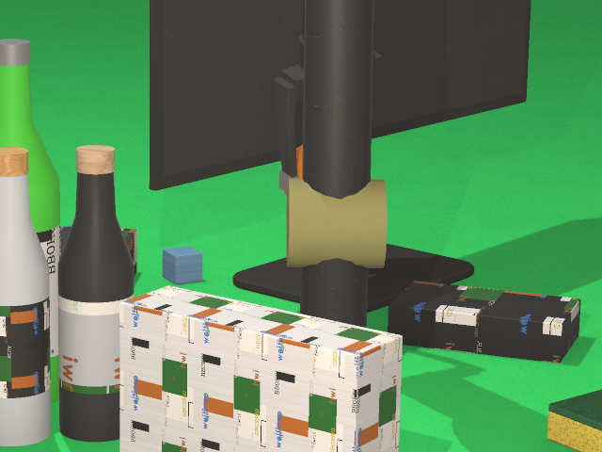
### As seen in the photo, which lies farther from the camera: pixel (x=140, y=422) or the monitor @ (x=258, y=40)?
the monitor @ (x=258, y=40)

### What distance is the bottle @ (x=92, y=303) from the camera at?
1.57 m

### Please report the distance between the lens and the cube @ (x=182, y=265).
2.04 m

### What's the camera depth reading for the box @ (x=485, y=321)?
1.83 m

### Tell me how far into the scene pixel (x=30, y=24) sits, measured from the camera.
3.72 m

